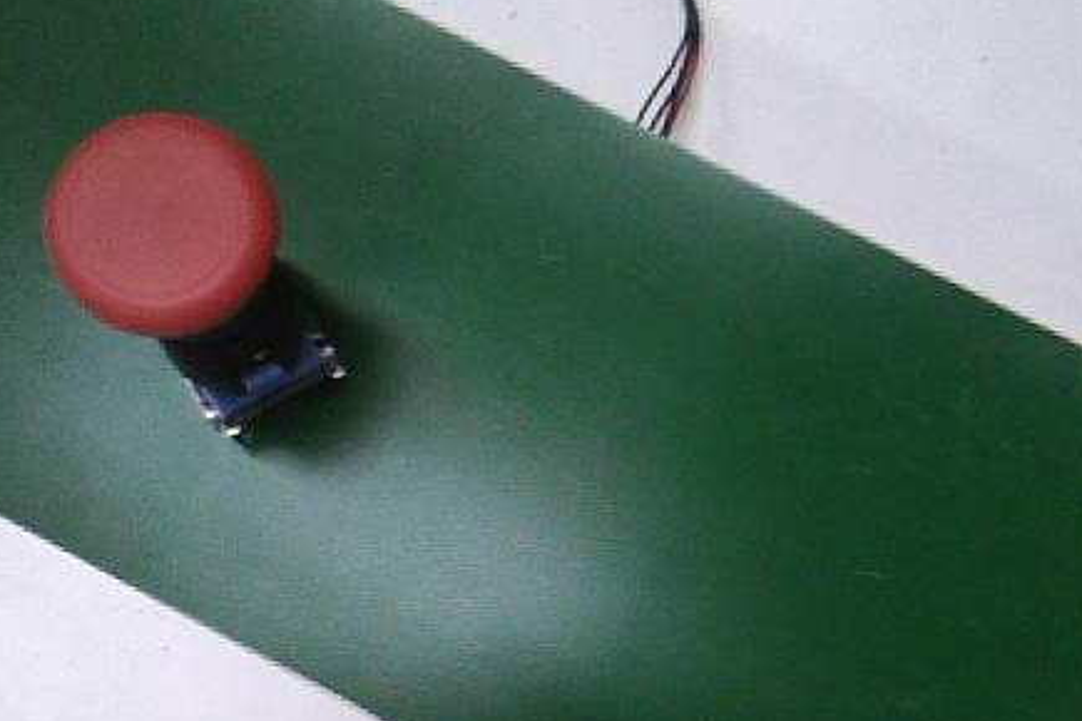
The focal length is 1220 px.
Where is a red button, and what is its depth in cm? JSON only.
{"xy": [160, 222], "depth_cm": 18.8}
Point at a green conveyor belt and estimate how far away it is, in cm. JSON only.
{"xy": [680, 508], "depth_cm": 27.0}
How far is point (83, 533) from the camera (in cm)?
26.8
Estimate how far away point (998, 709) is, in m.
0.265
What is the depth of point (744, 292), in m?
0.276
